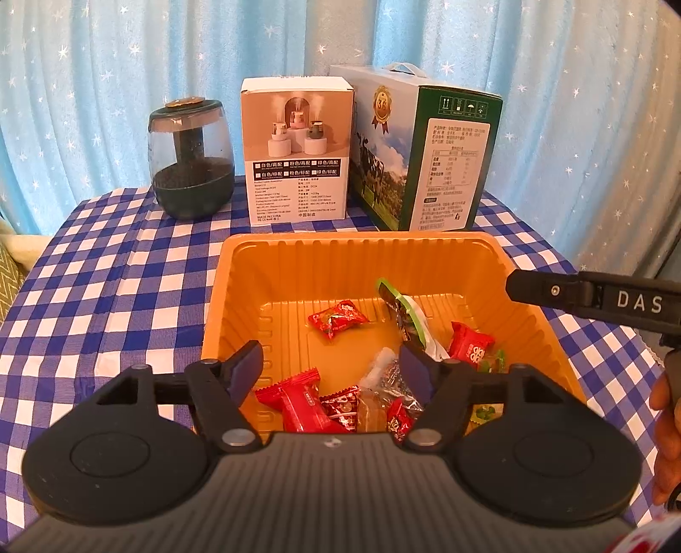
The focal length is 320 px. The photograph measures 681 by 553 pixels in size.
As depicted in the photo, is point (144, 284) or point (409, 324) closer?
point (409, 324)

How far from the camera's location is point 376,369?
0.787ft

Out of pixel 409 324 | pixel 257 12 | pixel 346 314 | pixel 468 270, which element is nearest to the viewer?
pixel 409 324

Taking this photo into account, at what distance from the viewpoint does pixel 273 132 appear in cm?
34.7

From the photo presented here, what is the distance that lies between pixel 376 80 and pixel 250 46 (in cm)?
38.8

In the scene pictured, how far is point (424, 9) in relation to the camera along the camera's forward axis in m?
0.44

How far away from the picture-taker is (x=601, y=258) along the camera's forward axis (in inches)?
33.69

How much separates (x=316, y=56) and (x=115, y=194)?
44.5 cm

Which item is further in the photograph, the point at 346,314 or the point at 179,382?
the point at 346,314

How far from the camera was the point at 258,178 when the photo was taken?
38.1 centimetres

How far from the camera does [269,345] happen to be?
10.69 inches

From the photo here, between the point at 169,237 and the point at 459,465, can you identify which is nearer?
the point at 459,465

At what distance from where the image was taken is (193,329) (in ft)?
0.92

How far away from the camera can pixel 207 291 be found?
320 mm

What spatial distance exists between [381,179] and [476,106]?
15.0 centimetres

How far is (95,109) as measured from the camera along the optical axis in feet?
1.82

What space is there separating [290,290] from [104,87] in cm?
71.2

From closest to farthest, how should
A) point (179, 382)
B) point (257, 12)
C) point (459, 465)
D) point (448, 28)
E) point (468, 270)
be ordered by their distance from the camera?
point (459, 465), point (179, 382), point (468, 270), point (448, 28), point (257, 12)

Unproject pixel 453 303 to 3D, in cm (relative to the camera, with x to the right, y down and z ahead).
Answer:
(13.0, 3.8, 32.0)

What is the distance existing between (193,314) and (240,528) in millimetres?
286

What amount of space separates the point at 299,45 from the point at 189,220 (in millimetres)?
447

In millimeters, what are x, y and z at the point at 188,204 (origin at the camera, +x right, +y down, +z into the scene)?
(-196, -88, 398)

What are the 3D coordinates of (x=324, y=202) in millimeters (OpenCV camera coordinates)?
(-10, -89, 421)
